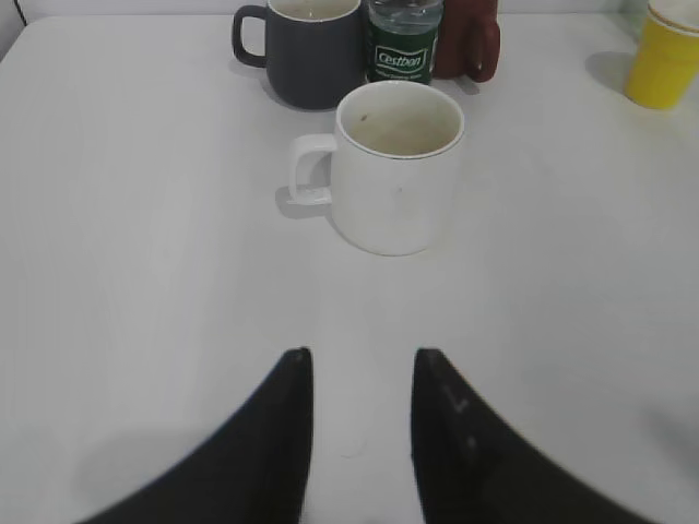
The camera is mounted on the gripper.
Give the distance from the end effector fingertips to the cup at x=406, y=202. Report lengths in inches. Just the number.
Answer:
9
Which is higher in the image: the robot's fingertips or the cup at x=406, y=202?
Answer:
the cup at x=406, y=202
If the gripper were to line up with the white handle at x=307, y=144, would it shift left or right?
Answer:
left
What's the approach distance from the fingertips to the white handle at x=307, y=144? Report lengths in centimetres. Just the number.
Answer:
24
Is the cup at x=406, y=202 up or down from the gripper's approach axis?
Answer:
down
